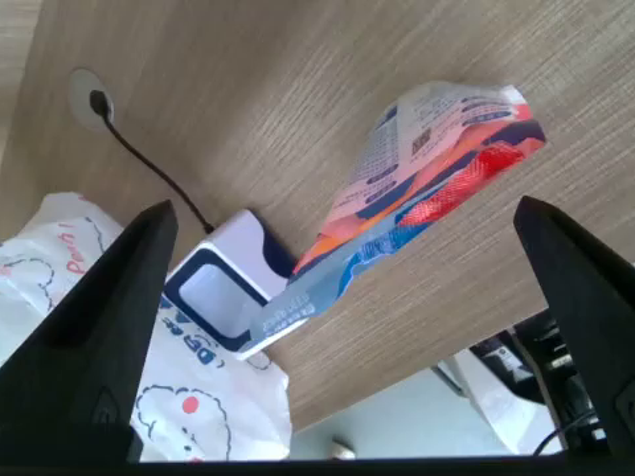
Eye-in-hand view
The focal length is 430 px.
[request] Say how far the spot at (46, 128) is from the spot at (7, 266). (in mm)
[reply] Around 200 mm
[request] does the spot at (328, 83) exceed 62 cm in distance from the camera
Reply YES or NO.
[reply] NO
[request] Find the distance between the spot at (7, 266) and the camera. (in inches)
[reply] Around 13.0 in
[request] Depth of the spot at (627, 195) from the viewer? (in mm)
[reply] Around 261 mm
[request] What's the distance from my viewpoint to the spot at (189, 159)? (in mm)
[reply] Around 396 mm
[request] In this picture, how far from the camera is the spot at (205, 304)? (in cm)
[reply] Around 37.1 cm
